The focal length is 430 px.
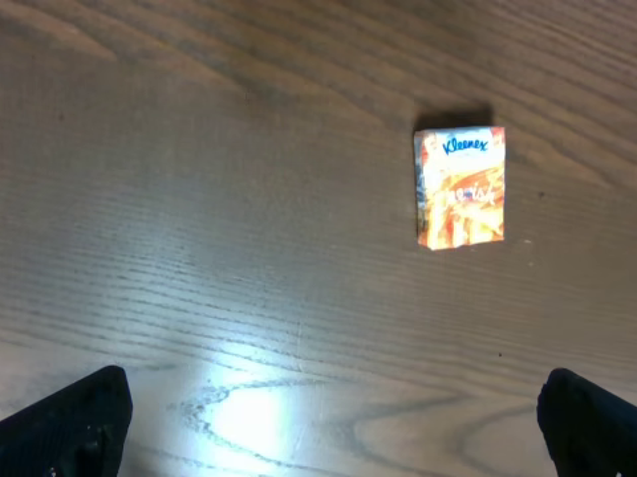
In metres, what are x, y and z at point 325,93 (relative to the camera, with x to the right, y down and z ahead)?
(0.005, -0.090, 0.266)

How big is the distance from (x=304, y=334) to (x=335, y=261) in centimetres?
5.6

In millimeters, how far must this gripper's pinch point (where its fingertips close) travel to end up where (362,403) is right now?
244

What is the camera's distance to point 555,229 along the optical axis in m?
0.32

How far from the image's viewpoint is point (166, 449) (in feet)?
0.99

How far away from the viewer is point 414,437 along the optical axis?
1.101ft

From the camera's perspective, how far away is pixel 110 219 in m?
0.26

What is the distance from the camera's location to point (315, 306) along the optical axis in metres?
0.30

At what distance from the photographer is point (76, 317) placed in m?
0.27

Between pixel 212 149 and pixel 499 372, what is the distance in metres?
0.27

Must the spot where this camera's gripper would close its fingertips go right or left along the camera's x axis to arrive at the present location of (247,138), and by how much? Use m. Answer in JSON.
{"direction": "left", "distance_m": 0.045}

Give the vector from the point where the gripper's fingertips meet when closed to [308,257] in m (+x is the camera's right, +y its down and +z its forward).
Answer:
(-0.008, -0.021, 0.192)

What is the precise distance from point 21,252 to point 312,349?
19.0 cm

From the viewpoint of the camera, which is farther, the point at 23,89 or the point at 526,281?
the point at 526,281

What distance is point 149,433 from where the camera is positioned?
0.30m

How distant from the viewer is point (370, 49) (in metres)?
0.27

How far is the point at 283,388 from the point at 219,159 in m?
0.16

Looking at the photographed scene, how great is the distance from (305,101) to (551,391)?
0.22m

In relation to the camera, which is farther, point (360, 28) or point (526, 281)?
point (526, 281)

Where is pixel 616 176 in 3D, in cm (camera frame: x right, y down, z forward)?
(22.4, -4.6, 31.4)

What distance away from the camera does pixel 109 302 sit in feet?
0.89

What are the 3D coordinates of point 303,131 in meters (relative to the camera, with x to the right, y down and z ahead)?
(-0.009, -0.066, 0.269)

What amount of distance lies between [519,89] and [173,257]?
0.833 feet

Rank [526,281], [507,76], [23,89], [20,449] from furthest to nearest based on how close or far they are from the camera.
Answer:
[526,281] → [507,76] → [23,89] → [20,449]

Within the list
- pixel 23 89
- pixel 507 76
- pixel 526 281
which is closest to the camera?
pixel 23 89

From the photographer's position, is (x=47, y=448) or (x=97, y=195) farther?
(x=97, y=195)

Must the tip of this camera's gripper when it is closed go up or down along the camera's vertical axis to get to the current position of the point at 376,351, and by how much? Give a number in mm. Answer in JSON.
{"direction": "down", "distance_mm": 49}
